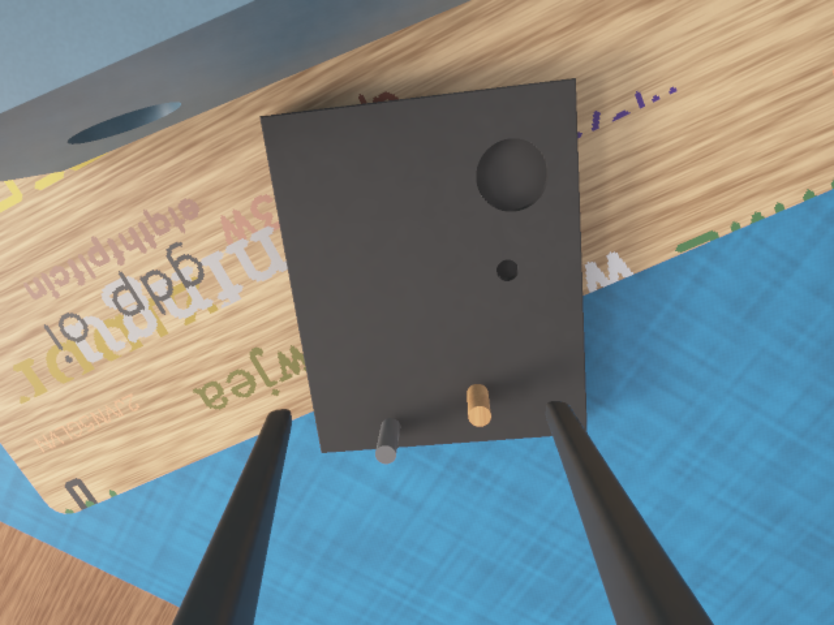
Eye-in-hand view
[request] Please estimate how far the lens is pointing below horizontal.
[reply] 71 degrees.
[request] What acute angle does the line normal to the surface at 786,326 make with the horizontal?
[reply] 90 degrees.
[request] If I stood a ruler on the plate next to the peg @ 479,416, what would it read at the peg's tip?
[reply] 0.7 inches.
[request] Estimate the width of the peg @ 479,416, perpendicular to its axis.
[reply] 0.3 inches.
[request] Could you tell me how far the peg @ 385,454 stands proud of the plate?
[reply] 0.7 inches.
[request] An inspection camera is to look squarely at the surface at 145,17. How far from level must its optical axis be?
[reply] 90 degrees.
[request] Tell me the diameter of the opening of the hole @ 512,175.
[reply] 0.9 inches.
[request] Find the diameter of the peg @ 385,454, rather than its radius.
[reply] 0.3 inches.
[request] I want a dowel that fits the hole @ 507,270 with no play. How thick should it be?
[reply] 0.3 inches.
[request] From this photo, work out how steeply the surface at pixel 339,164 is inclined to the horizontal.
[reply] 0 degrees.
